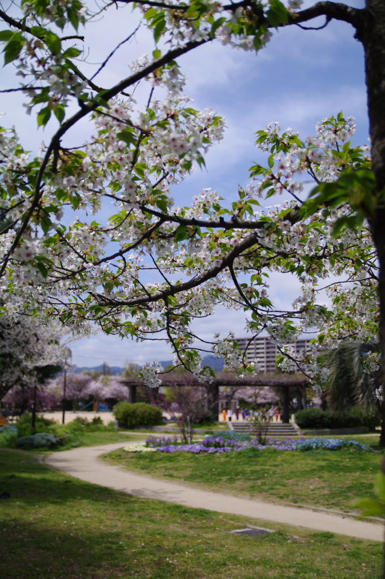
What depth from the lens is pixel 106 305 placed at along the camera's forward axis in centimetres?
340

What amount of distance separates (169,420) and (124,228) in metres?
30.3

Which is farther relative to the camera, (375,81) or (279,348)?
(279,348)

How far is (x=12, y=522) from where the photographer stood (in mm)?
5758

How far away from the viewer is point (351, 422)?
22984 millimetres

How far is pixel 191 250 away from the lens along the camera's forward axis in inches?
122

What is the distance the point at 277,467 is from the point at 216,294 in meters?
8.13

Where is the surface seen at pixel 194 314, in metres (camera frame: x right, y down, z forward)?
(0.02, 0.23, 4.11)

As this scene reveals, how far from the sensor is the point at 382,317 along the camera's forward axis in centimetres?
137

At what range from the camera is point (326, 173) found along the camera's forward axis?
3158 millimetres

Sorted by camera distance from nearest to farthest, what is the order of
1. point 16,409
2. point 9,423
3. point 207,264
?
point 207,264 < point 9,423 < point 16,409

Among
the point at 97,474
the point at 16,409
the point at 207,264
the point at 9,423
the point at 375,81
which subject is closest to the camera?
the point at 375,81

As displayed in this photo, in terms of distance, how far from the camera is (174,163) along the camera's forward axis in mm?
2383

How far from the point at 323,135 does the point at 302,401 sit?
3072cm

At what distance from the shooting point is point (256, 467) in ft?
36.2

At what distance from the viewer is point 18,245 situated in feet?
8.98

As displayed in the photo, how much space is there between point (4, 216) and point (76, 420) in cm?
2502

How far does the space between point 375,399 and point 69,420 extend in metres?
22.5

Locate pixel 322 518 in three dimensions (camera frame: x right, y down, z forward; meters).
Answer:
(2.04, 3.59, 6.94)

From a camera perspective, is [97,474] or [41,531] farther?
[97,474]

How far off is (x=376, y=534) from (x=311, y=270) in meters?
4.69

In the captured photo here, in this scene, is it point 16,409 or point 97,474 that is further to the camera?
point 16,409

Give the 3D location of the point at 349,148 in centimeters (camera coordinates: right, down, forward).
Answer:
(99, -88, 278)
